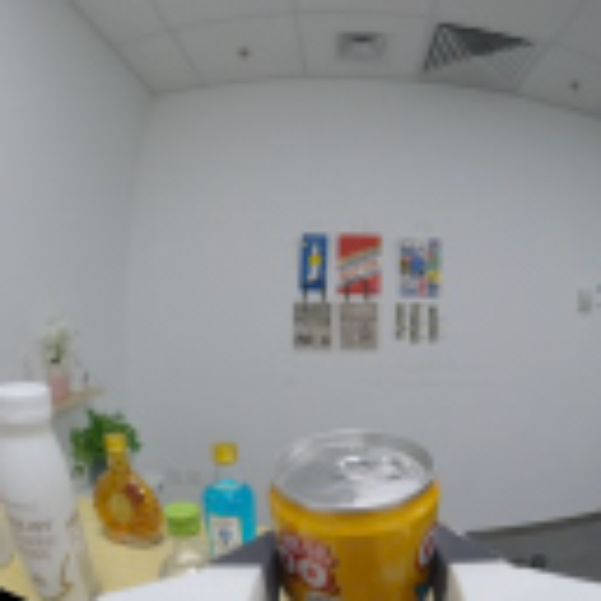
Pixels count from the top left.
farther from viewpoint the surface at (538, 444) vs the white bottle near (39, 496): the surface at (538, 444)
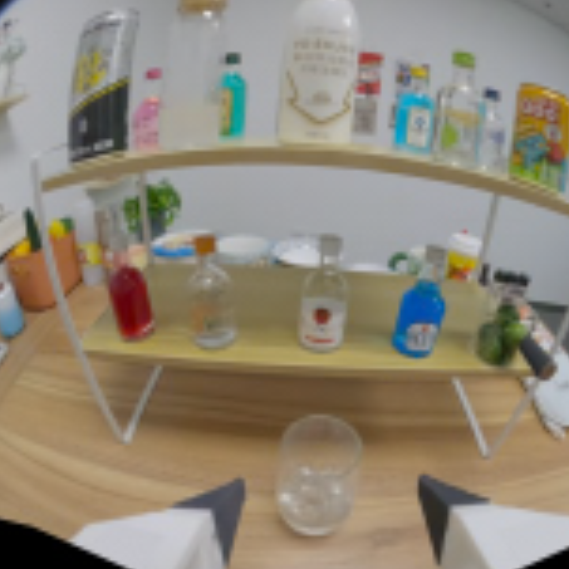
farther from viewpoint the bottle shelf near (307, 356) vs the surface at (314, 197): the surface at (314, 197)
